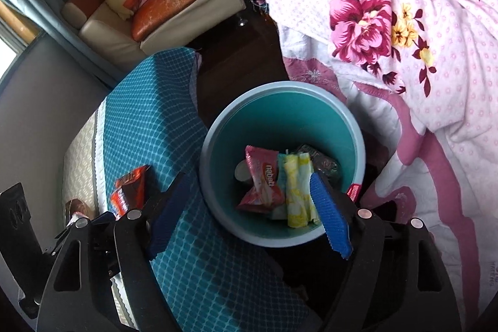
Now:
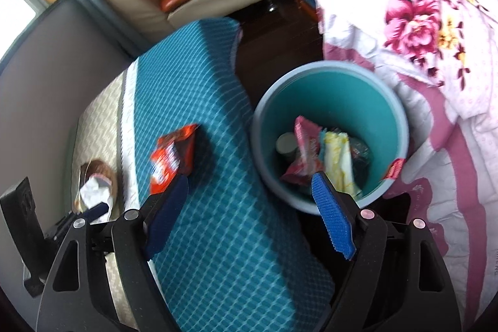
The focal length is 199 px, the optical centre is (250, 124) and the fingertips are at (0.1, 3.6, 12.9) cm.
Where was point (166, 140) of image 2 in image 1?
[122, 182]
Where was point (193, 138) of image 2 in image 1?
[143, 179]
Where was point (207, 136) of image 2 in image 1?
[156, 176]
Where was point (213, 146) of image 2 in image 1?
[160, 185]
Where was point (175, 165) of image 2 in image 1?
[125, 208]
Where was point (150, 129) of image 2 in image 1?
[115, 169]
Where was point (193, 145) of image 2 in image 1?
[144, 186]
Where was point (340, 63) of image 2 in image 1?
[289, 83]
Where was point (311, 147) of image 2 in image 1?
[267, 174]
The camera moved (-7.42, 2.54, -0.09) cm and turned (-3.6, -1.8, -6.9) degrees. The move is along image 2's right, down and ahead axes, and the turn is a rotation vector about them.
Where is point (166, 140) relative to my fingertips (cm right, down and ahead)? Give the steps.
In image 1: (122, 182)
Lens distortion: too large to triangulate
Estimated depth ≈ 24.4 cm
Right of the camera ≈ -11.0 cm
Down from the camera ≈ 2.1 cm
From the fingertips = (right, down, depth) - fingertips = (-11.0, 2.1, 24.4) - (0.1, 3.6, 12.9) = (-11.1, -1.5, 11.5) cm
Would closing now pinch that exact spot? no
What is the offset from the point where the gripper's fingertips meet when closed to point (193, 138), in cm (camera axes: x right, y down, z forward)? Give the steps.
In image 1: (143, 179)
Lens distortion: too large to triangulate
Estimated depth ≈ 24.7 cm
Right of the camera ≈ -7.3 cm
Down from the camera ≈ 1.9 cm
From the fingertips = (right, down, depth) - fingertips = (-7.3, 1.9, 24.7) - (0.1, 3.6, 12.9) = (-7.4, -1.7, 11.8) cm
Would closing now pinch that exact spot? no
